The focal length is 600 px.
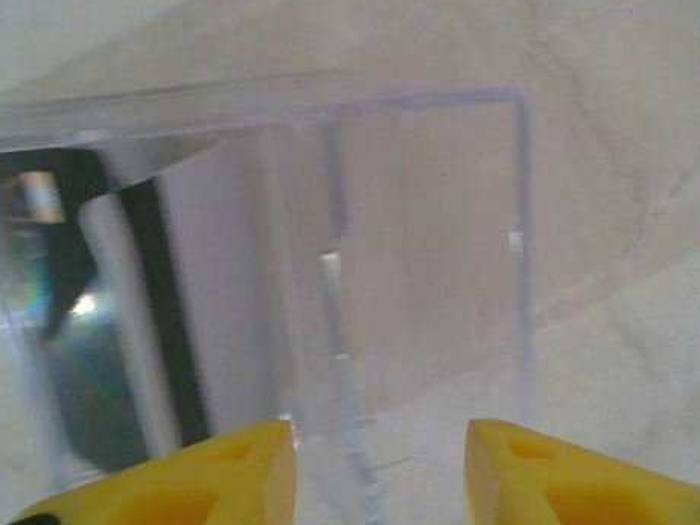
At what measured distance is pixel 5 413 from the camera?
0.556 ft

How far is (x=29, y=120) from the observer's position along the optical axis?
0.144 meters

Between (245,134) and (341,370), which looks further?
(341,370)

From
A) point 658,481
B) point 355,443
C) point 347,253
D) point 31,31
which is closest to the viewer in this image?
point 658,481

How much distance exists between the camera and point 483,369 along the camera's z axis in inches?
7.60

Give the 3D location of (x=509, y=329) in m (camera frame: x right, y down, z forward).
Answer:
(0.051, 0.021, 0.190)

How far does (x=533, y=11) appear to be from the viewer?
0.156 metres

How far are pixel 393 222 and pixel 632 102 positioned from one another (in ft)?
0.260

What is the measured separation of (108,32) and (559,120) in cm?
12.2

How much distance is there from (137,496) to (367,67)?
0.117 m

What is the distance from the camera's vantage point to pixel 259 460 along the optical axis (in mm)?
78

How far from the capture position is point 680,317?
0.659 feet

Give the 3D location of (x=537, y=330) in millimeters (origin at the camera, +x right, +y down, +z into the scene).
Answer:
(61, 22, 192)

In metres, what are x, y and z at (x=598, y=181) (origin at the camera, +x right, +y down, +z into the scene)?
(0.075, -0.024, 0.177)

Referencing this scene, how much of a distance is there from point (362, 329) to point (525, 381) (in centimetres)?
6.0

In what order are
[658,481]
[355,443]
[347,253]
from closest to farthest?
[658,481]
[347,253]
[355,443]

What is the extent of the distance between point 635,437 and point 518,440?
0.161m

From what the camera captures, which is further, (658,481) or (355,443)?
(355,443)

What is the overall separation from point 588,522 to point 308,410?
122 mm

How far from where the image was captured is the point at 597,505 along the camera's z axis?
72 millimetres

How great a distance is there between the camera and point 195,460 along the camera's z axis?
0.259 feet

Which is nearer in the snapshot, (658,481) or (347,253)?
(658,481)

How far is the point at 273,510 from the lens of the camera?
0.266 ft
